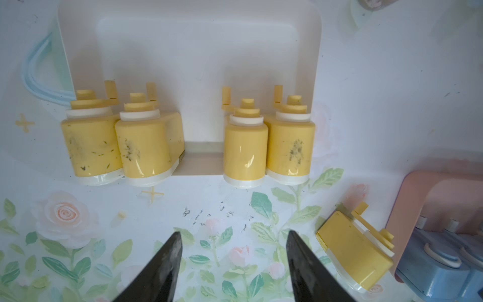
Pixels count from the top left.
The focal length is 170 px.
To be in line with the white storage box seen at (209,66), the fingertips should slide 3.5cm left.
Moving straight along its axis, the tool tip reaches the level of the white storage box seen at (209,66) after 18.0cm.
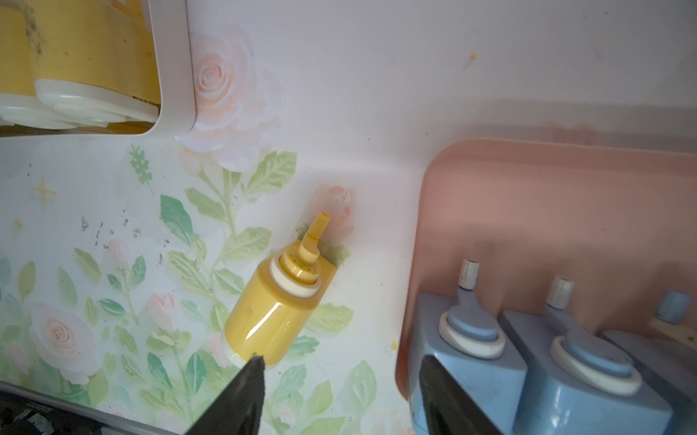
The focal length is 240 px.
To be in line with the pink storage box seen at (547,207), the fingertips should slide 14.8cm right.
Moving straight along its axis, the tool tip reaches the level of the pink storage box seen at (547,207) after 10.3cm.
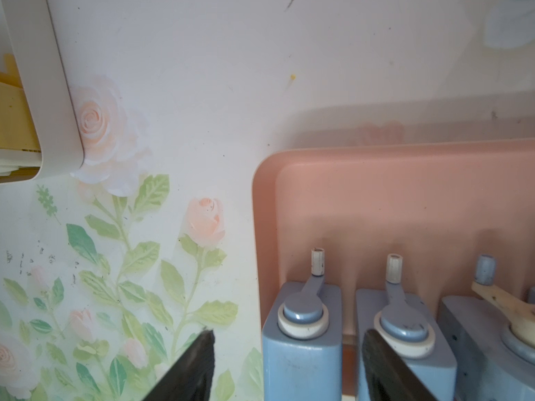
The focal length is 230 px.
To be in line with the end blue sharpener seen at (300,346), the fingertips should slide 0.7cm right.
Moving straight along its axis, the tool tip reaches the level of the end blue sharpener seen at (300,346) after 3.2cm.
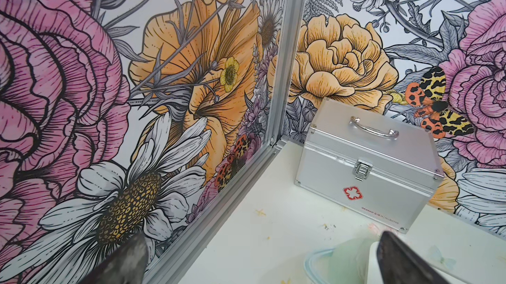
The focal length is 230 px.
To be in line with the silver case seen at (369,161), the fingertips should slide 20.3cm right.
Moving straight along its axis, the tool tip reaches the level of the silver case after 30.9cm.
